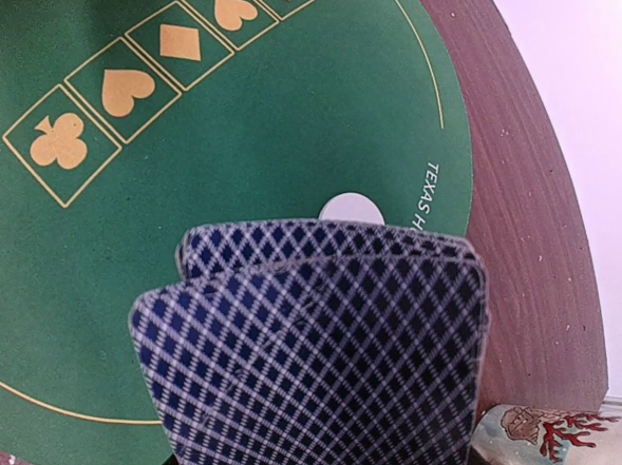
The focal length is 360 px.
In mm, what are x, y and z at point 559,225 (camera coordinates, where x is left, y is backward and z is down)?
(-295, -356, -7)

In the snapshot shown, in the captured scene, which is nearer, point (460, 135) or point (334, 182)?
point (334, 182)

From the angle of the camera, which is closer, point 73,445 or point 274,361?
point 274,361

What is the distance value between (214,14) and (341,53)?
9.4 cm

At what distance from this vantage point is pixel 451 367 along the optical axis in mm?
53

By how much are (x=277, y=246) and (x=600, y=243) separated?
0.53 metres

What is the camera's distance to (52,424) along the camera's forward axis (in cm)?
12.7

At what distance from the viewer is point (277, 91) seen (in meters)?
0.21

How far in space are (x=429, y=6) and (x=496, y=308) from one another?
0.30 meters

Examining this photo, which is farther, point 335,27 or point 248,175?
point 335,27

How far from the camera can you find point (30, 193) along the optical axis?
138 millimetres

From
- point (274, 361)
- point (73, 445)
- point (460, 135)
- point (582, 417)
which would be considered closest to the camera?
point (274, 361)

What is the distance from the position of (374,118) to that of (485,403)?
252mm

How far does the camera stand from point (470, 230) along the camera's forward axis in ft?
0.89

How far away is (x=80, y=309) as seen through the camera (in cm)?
14.4

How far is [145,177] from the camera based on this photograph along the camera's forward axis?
167 millimetres

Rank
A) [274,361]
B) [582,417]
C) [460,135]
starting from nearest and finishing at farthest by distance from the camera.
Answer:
[274,361] → [582,417] → [460,135]

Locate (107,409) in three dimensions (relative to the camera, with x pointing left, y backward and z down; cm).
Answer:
(10.0, -14.2, 8.7)

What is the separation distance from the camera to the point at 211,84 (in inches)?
7.42

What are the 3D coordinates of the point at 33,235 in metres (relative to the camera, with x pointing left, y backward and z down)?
(0.134, -0.137, 0.002)

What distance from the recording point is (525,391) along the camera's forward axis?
11.45 inches

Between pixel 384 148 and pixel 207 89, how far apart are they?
124 millimetres

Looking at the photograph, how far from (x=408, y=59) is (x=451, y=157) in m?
0.09
